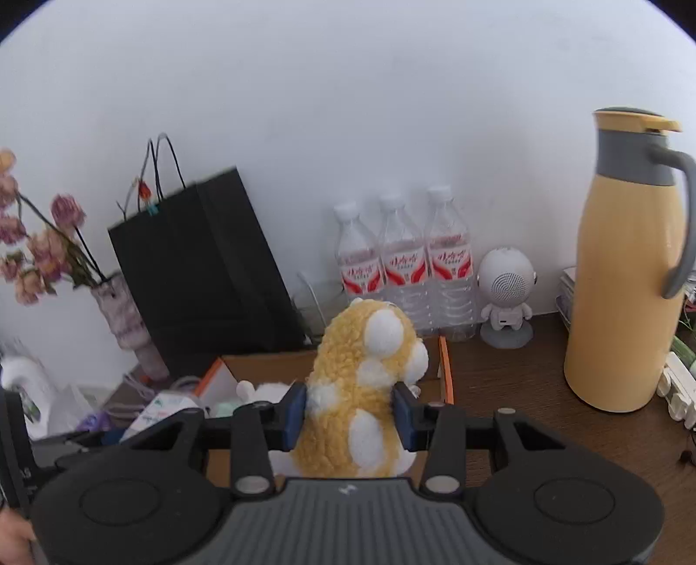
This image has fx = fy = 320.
Say whether pixel (x=376, y=108) sits closer to the lens than pixel (x=269, y=480) does. (yes/no)
No.
What's the depth to pixel (x=353, y=167) (inches)?
~16.2 inches.
Estimate how far pixel (x=529, y=484) lies from pixel (x=217, y=426) in the physical scene. (Unit: inches)
~3.2 inches.
I'd like the distance from the camera to pixel (x=410, y=299). (Unit: inches)
~17.5 inches.
